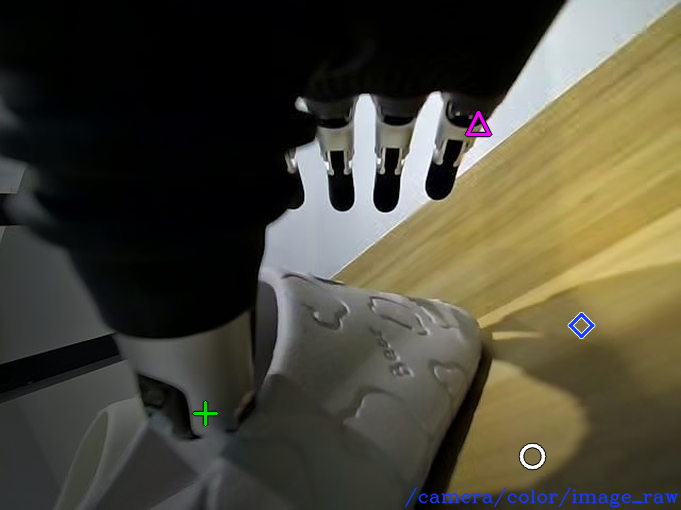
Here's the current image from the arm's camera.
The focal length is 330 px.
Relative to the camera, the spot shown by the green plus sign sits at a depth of 7.3cm.
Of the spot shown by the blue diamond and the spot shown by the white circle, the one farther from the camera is the spot shown by the blue diamond.
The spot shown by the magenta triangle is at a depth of 10.8cm.
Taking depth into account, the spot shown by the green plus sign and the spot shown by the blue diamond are 11.6cm apart.
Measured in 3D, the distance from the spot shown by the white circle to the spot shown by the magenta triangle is 9.8cm.
